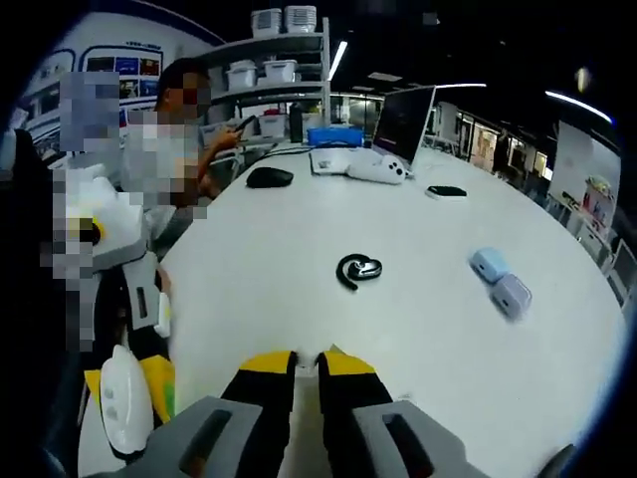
Pick the nearer of the spot at (282, 186) and the spot at (303, 308). The spot at (303, 308)
How far apart are the spot at (375, 258) and the spot at (303, 308) in real space, point to point? No need to be exact. Approximately 10cm
For this image, determine the depth of the spot at (412, 148). No need to be exact. Approximately 43cm
Q: distance between the spot at (412, 148) and the spot at (283, 159)? No need to be exact. Approximately 40cm
In this picture, how far from the camera is the spot at (283, 159)? No need to be exact. Approximately 64cm
What distance separates the spot at (447, 105) from the camera? No need to be exact. Approximately 358cm
